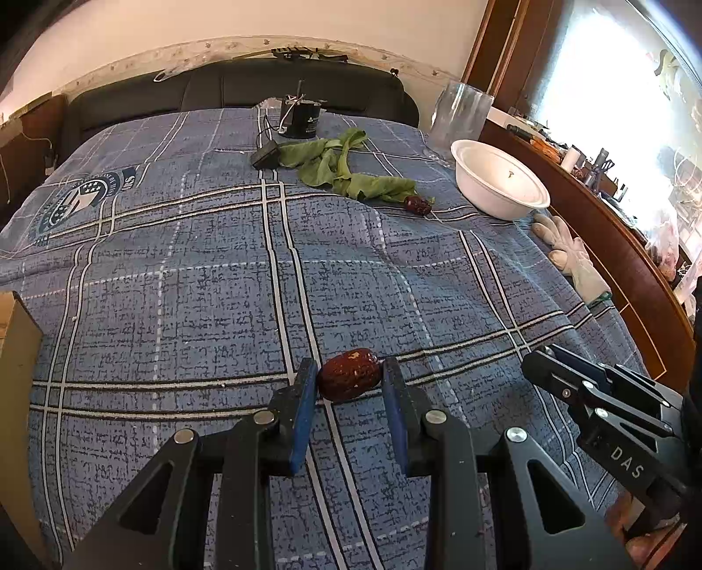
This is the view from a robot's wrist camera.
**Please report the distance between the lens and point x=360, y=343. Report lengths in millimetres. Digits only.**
142

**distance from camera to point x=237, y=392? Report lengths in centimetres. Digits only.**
11.1

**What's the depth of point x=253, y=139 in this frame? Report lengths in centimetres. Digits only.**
29.9

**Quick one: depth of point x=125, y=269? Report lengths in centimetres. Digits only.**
13.1

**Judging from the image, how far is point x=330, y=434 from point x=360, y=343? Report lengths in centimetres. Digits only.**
5.1

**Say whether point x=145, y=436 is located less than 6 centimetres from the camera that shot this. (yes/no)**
no

